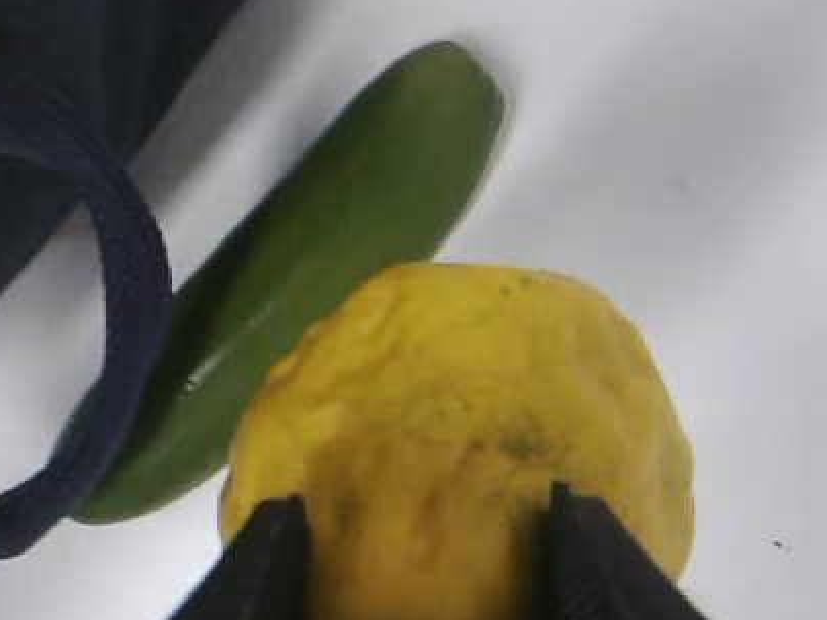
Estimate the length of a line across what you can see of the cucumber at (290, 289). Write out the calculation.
Actual size ≈ 17.2 cm
Edges: (80, 520), (488, 73)
Size in pixels = sqrt((488 - 80)^2 + (520 - 73)^2) = 605 px
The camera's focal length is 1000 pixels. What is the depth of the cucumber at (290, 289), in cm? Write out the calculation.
Distance from the camera = focal length * actual size / size in pixels = 1000 * 17.2 / 605 = 28.4 cm
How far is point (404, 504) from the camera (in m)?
0.114
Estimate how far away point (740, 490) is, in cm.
31.6
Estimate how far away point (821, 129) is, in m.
0.313
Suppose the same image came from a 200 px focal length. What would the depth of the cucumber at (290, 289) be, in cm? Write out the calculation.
Distance from the camera = focal length * actual size / size in pixels = 200 * 17.2 / 605 = 5.7 cm
